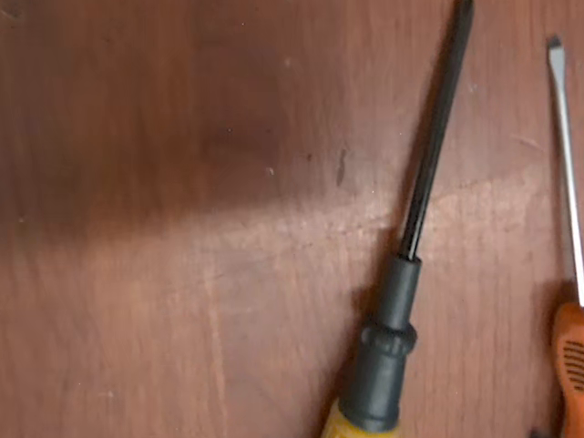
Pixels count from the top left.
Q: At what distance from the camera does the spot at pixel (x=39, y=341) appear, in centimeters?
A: 16.8 centimeters.
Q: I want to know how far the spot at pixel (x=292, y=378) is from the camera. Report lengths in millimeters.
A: 182 millimeters.
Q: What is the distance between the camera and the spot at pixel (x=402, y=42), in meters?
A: 0.150 meters.
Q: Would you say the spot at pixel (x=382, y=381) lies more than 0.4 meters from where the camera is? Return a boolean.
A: False
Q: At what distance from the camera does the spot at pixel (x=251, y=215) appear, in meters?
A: 0.162 meters.
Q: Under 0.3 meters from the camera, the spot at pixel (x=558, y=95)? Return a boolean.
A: True
